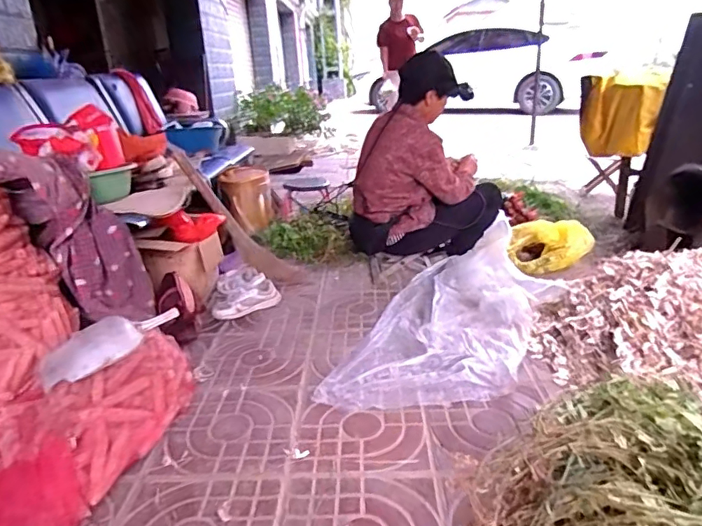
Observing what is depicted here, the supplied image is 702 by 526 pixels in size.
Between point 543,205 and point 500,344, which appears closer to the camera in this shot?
point 500,344

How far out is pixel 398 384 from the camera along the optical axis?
4.218 feet

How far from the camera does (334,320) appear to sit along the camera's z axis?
164.3 centimetres

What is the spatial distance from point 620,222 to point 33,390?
230.1cm

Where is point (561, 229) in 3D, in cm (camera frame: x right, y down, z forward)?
(81.5, -13.2, 192.3)

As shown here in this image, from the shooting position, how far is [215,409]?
123.8 cm

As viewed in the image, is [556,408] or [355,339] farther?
[355,339]

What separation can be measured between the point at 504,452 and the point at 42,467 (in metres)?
0.854

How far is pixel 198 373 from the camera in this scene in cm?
138.0

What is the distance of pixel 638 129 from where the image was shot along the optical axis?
2043mm

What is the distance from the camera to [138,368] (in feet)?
3.826

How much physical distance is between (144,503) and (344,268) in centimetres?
120.1

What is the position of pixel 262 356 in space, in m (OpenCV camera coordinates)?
(-0.255, 0.268, 1.450)

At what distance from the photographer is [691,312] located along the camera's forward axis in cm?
123.1

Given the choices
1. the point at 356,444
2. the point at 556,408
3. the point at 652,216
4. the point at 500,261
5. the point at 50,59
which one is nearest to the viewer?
the point at 556,408

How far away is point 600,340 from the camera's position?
1.315 m

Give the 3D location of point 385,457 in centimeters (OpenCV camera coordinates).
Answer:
(7.3, 41.2, 106.9)

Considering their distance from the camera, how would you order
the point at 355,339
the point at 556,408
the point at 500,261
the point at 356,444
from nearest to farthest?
1. the point at 556,408
2. the point at 356,444
3. the point at 355,339
4. the point at 500,261

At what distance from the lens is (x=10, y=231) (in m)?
1.252

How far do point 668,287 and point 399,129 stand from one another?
3.060 feet

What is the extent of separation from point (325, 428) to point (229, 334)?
1.822 feet

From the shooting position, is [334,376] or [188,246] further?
[188,246]

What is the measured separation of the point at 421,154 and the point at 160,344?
1015 millimetres
